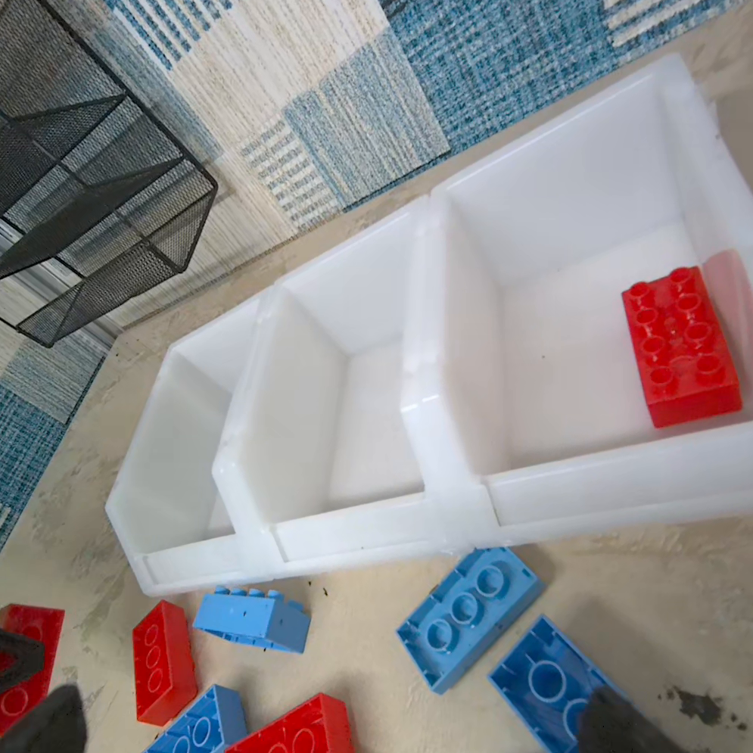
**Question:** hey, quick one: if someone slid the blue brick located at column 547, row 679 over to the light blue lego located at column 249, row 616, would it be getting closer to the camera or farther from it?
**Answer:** farther

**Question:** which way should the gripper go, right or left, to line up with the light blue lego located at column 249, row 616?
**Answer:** left

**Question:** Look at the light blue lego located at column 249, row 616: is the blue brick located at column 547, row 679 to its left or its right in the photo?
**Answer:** right

